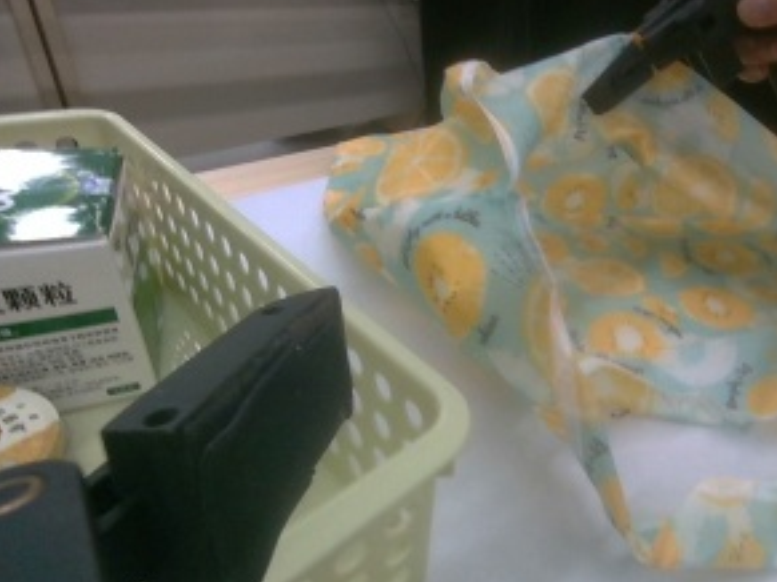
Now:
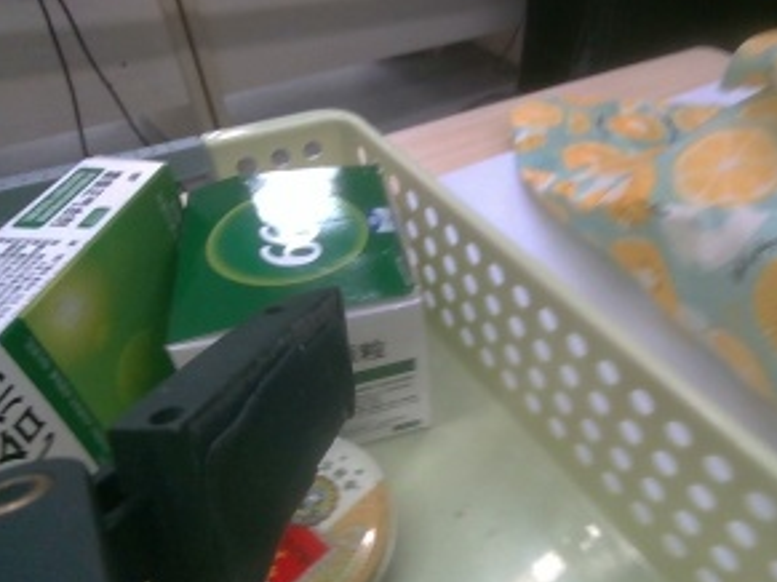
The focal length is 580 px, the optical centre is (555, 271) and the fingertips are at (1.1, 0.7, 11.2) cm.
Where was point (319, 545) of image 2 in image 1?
out of view
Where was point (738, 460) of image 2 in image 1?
[370, 350]
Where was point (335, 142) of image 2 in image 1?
[94, 139]
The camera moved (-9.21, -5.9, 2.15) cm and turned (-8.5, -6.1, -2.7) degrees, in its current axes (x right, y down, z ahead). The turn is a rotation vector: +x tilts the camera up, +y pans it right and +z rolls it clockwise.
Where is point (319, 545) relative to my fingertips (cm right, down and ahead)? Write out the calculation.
Match in image 1: out of view, so can't triangulate
Depth ≈ 18.2 cm
Right of the camera = (x - centre x) * depth / focal length = (319 - 555) * 18.2 / 580 = -7.4 cm
Down from the camera = (y - centre y) * depth / focal length = (545 - 271) * 18.2 / 580 = 8.6 cm
Offset = (right, down, depth) - fingertips = (-7.4, 8.6, 18.2) - (1.1, 0.7, 11.2) = (-8.5, 7.9, 7.0) cm
Is that point where the fingertips would close? no
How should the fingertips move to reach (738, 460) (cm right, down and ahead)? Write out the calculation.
Match in image 1: (370, 350)
Lens distortion: small
Corrected for the turn = (370, 350) rotated by (8.5, 6.1, 2.7) degrees = (436, 255)
Shift in x = 436 - 738 = -302 px
Pixels from centre = 436 - 555 = -119 px
Depth = (focal length * move right - pixels from centre * move ahead) / shift = (580 * (-9.21) - (-119) * 2.15) / (-302) = (-5341.8 - (-255.85)) / (-302) = -5085.95 / (-302) = 16.8 cm
Right of the camera = (x - centre x) * depth / focal length = (738 - 555) * 16.8 / 580 = 5.3 cm
Down from the camera = (y - centre y) * depth / focal length = (460 - 271) * 16.8 / 580 = 5.5 cm
Offset = (right, down, depth) - fingertips = (5.3, 5.5, 16.8) - (1.1, 0.7, 11.2) = (4.2, 4.8, 5.6) cm
Is that point where the fingertips would close? no
